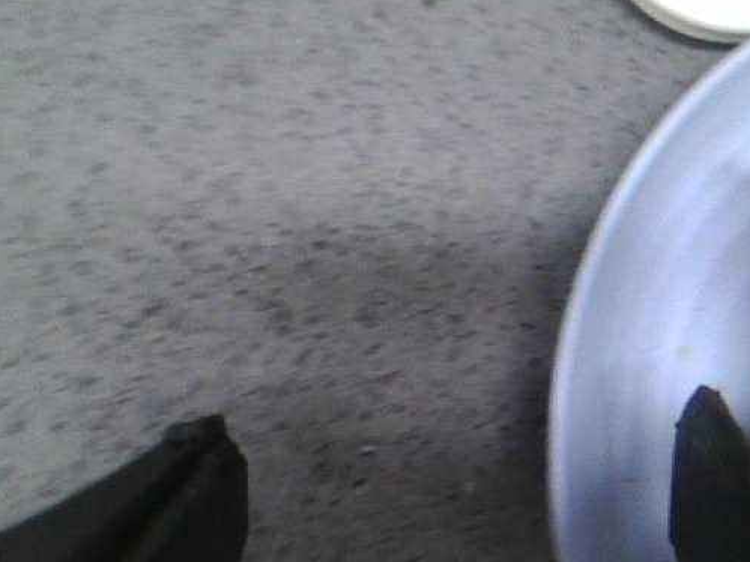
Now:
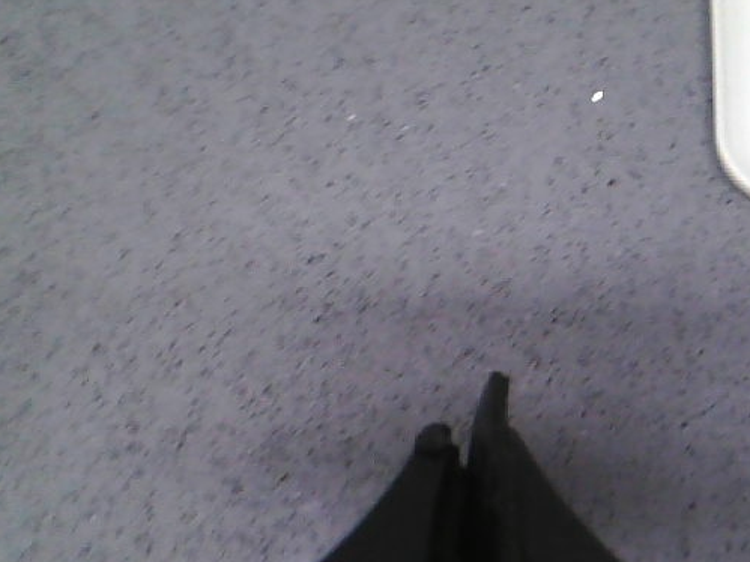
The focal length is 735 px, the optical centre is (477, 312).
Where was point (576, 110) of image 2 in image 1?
out of view
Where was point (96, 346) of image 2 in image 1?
out of view
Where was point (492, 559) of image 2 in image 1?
on the gripper
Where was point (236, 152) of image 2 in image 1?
out of view
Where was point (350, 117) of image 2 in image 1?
out of view
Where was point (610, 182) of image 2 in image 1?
[416, 7]
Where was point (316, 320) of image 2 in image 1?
out of view
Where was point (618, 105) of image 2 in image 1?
out of view
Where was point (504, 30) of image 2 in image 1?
out of view
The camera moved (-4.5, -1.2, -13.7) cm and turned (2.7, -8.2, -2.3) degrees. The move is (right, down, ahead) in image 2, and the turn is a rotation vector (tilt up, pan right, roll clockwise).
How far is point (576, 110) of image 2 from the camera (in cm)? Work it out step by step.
Match in image 1: out of view, so can't triangulate
Estimated depth ≈ 34.7 cm
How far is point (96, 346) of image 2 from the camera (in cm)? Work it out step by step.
Match in image 1: out of view, so can't triangulate
Estimated depth ≈ 33.0 cm
